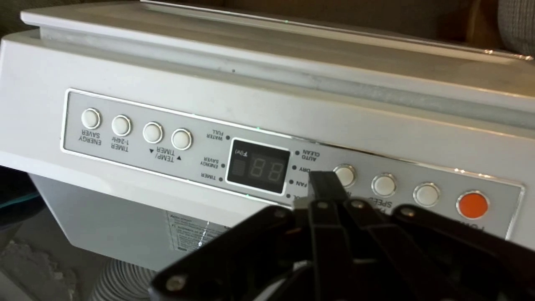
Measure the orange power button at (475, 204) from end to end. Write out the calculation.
Actual span ≈ 1.7 cm
Opposite edges: (460, 212), (486, 199)
Span in the image = sqrt((486 - 460)^2 + (212 - 199)^2) = 29 px
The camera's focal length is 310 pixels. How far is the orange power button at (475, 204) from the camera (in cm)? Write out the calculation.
Distance = focal length * actual span / span in the image = 310 * 1.7 / 29 = 18.2 cm
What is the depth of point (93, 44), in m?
0.24
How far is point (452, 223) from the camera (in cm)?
11.3
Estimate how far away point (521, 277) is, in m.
0.09
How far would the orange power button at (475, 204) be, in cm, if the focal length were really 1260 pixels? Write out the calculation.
Distance = focal length * actual span / span in the image = 1260 * 1.7 / 29 = 73.9 cm
